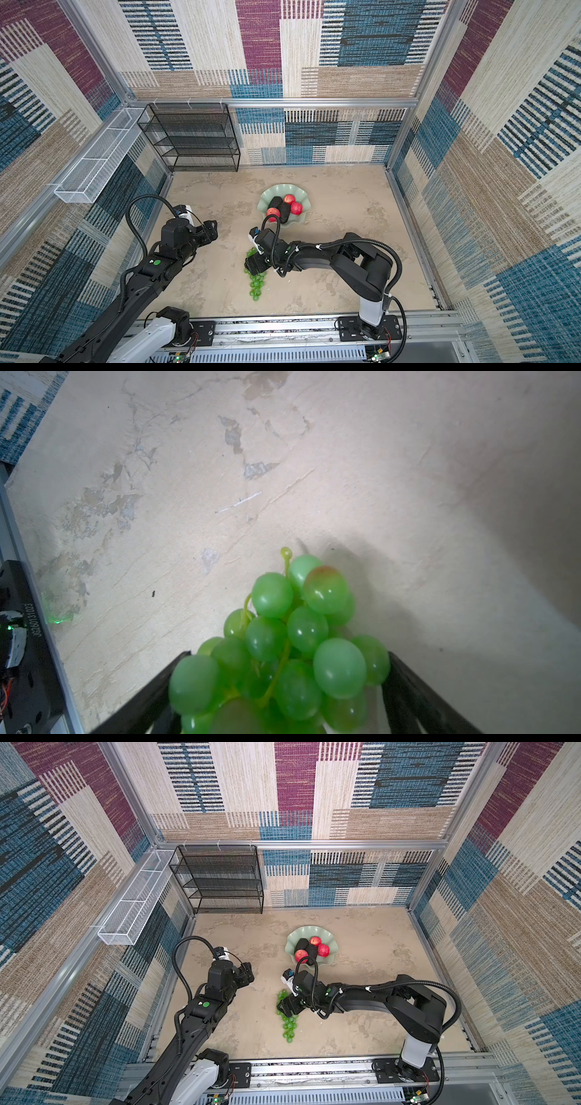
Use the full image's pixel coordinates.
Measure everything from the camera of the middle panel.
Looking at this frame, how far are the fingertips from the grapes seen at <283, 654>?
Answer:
1.7 cm away.
